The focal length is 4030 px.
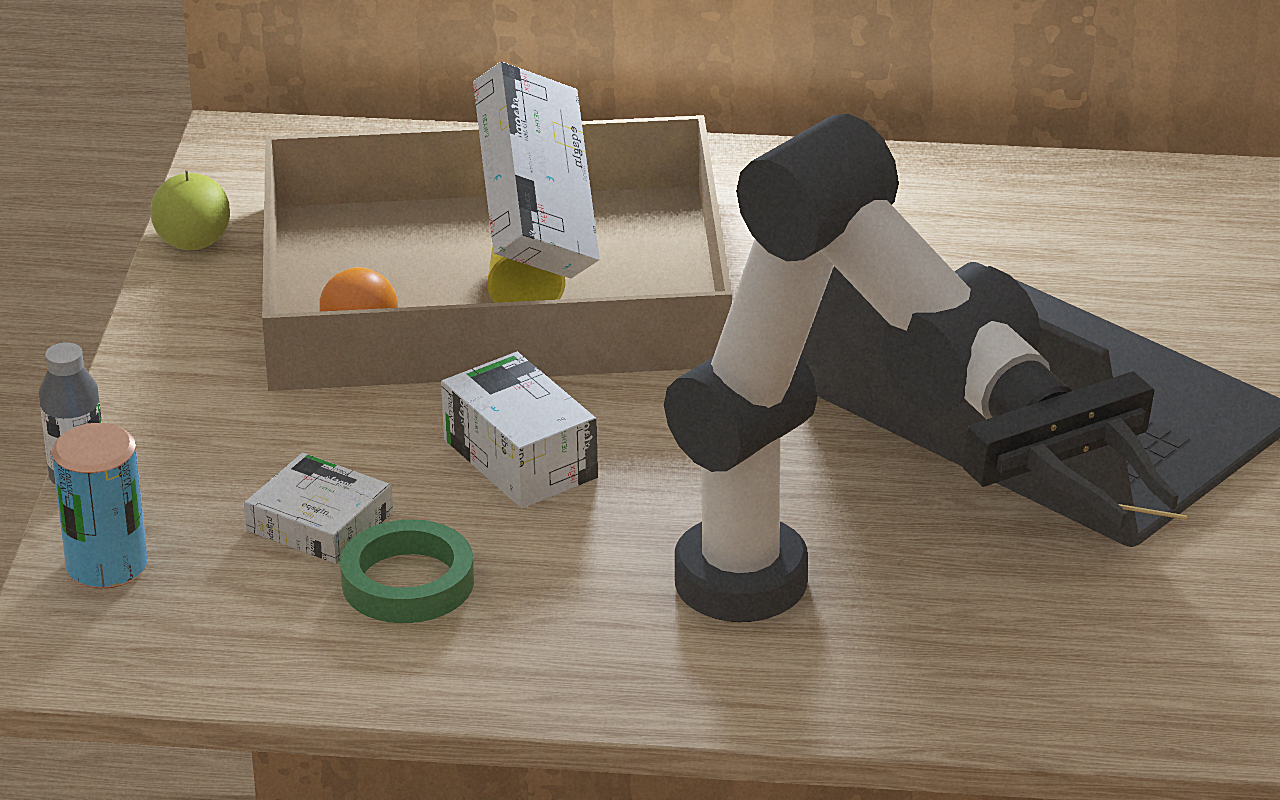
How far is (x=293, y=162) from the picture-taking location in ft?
12.054

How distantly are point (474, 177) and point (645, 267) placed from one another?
200 mm

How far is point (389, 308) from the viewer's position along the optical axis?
342.6 centimetres

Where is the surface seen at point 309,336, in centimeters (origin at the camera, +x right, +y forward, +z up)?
(-28.1, 343.1, 5.4)

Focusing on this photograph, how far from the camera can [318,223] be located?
3675mm

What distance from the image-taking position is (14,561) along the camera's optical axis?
10.711ft

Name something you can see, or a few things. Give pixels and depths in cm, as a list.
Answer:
- box (520, 429): 329.9 cm

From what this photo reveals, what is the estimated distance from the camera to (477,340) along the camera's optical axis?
135.61 inches

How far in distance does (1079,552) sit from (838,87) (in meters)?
0.717

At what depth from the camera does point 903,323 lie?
116.70 inches

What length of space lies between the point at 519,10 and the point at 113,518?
821mm

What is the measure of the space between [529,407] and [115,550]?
14.35 inches

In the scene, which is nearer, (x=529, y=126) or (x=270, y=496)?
(x=270, y=496)

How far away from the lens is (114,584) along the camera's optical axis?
127.04 inches

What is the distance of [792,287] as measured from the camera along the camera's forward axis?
9.784 ft

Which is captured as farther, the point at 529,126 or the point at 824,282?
the point at 529,126

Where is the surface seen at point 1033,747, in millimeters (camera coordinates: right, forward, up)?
(298, 3050, -263)

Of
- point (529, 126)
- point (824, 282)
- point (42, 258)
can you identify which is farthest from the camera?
point (42, 258)
